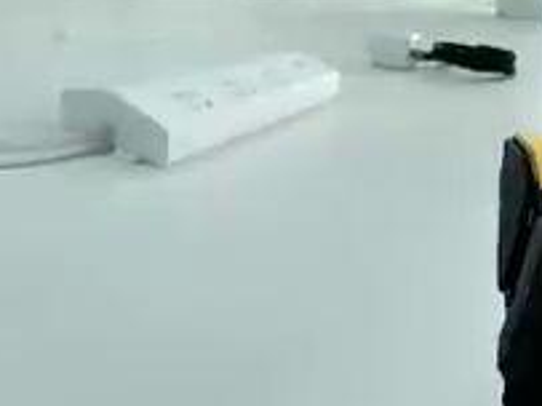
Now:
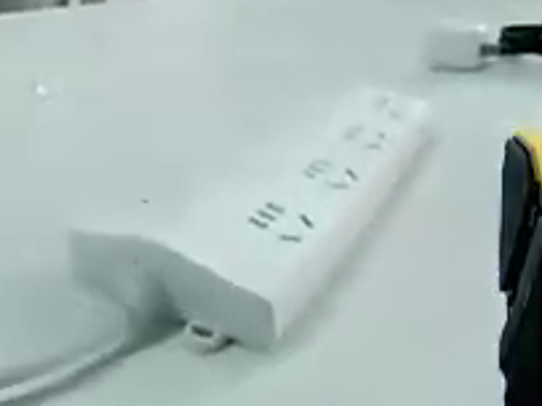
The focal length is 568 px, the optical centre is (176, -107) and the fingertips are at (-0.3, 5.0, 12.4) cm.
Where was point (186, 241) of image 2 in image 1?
[132, 95]
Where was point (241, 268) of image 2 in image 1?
[157, 113]
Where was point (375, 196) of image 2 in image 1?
[269, 111]
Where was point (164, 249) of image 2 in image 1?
[118, 100]
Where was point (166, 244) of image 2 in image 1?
[120, 95]
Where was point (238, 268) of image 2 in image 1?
[156, 113]
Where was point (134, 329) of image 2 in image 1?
[85, 146]
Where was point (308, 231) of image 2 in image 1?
[208, 108]
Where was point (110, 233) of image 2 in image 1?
[87, 88]
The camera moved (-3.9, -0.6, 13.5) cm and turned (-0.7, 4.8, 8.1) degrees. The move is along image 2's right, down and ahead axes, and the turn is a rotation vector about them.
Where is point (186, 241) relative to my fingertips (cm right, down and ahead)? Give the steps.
Same point in image 1: (132, 95)
Lens distortion: too large to triangulate
Depth by eye ≈ 16.7 cm
Right of the camera ≈ 0.3 cm
Down from the camera ≈ 11.8 cm
From the fingertips = (right, down, depth) - fingertips = (0.3, 11.8, 16.7) - (-0.3, 5.0, 12.4) = (0.6, 6.8, 4.3) cm
Between the fingers? no
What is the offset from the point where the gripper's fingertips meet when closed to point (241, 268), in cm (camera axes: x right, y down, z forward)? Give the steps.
Same point in image 1: (157, 113)
Lens distortion: too large to triangulate
Depth by eye ≈ 15.3 cm
Right of the camera ≈ 2.1 cm
Down from the camera ≈ 12.1 cm
From the fingertips = (right, down, depth) - fingertips = (2.1, 12.1, 15.3) - (-0.3, 5.0, 12.4) = (2.4, 7.1, 2.9) cm
Between the fingers? no
